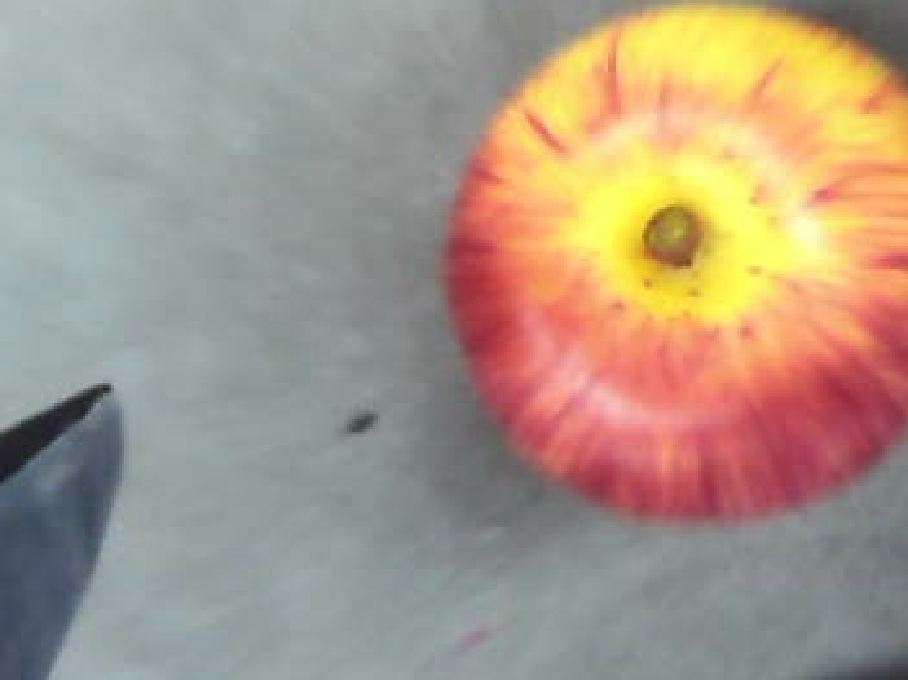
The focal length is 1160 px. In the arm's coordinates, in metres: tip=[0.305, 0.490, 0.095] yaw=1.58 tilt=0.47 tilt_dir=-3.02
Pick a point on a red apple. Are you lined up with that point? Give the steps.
Red apple: at (704, 254)
Spot straight below the gripper: (541, 407)
Gap right in the image ≈ 0.020 m
Gap up in the image ≈ 0.020 m
Image right, in the arm's axes = (cos(yaw), sin(yaw)) = (cos(1.58), sin(1.58)) = (-0.009, 1.000)
Image up, in the arm's axes = (-sin(yaw), cos(yaw)) = (-1.000, -0.009)
Move = gap right * image right + gap up * image up = 0.020 * (-0.009, 1.000) + 0.020 * (-1.000, -0.009) = (-0.020, 0.020) m
Goal = tip + move = (0.305, 0.490) + (-0.020, 0.020) = (0.285, 0.510) m
Length of the move = sqrt((-0.020)^2 + 0.020^2) = 0.028 m
Lined up (within 0.02 m)? 0.028 >= 0.02, so no
